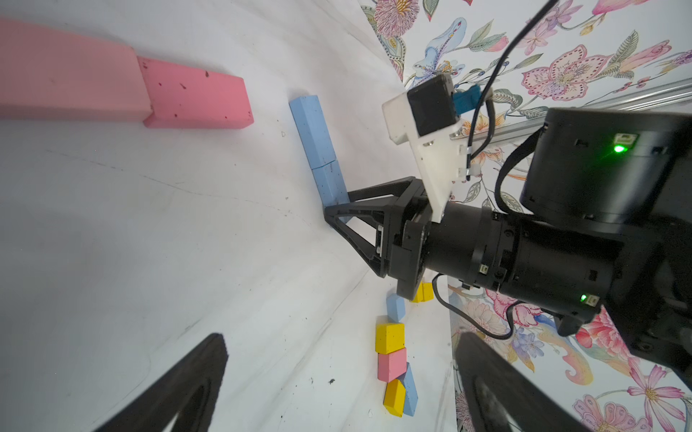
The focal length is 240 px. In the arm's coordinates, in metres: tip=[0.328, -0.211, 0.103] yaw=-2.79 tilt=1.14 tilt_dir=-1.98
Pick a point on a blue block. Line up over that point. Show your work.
Blue block: pixel (332, 182)
Going straight down, the gripper lands at: (214, 324)
Offset right in the image ≈ 0.093 m
Offset up in the image ≈ 0.109 m
Image right, in the arm's axes = (cos(yaw), sin(yaw)) = (cos(-2.79), sin(-2.79)) = (-0.939, -0.344)
Image up, in the arm's axes = (-sin(yaw), cos(yaw)) = (0.344, -0.939)
Move = offset right × image right + offset up × image up = 0.093 × (-0.939, -0.344) + 0.109 × (0.344, -0.939) = (-0.050, -0.134) m
New position = tip + move = (0.328, -0.211) + (-0.050, -0.134) = (0.278, -0.345) m
Length of the move = √((-0.050)² + (-0.134)²) = 0.143 m
Lined up already (within 0.02 m)? 0.143 ≥ 0.02, so no
